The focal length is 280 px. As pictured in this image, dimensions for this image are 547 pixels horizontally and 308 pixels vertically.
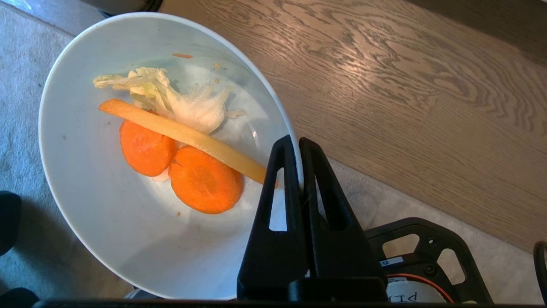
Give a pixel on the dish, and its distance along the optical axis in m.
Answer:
(128, 171), 0.160 m

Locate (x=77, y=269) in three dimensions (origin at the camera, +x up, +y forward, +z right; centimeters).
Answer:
(-40.8, 97.7, -71.3)

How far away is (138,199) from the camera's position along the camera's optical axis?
0.529ft

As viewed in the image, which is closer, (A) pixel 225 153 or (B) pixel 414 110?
(A) pixel 225 153

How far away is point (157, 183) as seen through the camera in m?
0.17

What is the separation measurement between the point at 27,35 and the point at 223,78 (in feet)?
3.60

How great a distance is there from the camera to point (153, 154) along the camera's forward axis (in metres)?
0.15

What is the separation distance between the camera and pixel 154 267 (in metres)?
0.15

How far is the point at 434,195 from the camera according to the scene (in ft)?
2.51

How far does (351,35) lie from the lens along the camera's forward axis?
72.0 cm

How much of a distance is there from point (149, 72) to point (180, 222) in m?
0.09

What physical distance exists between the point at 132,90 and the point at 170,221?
0.08 metres

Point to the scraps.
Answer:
[179, 145]

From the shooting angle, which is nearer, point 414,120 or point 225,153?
point 225,153

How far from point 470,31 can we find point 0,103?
1.43 meters

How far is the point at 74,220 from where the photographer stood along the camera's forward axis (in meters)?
0.13

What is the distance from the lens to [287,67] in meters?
0.76

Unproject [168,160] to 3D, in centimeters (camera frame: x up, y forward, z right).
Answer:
(-0.2, 15.2, -5.9)

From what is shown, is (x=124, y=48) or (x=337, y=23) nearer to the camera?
(x=124, y=48)
